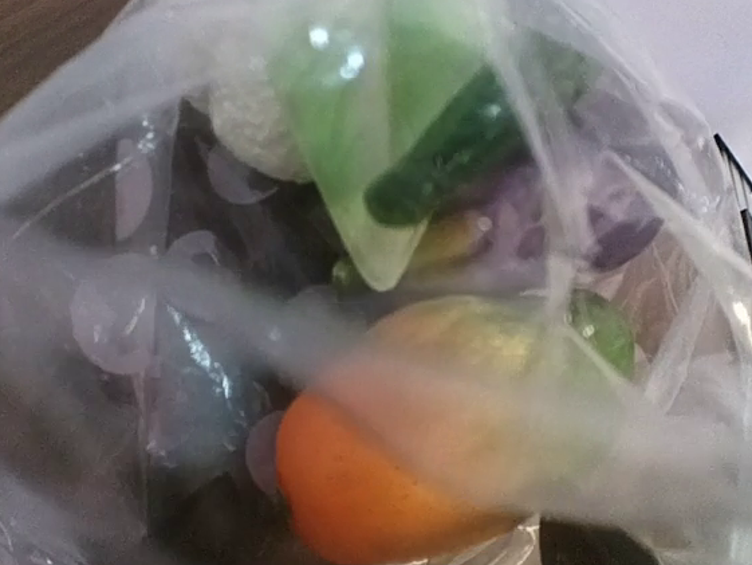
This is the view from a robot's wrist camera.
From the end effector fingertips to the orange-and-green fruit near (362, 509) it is 0.007 m.
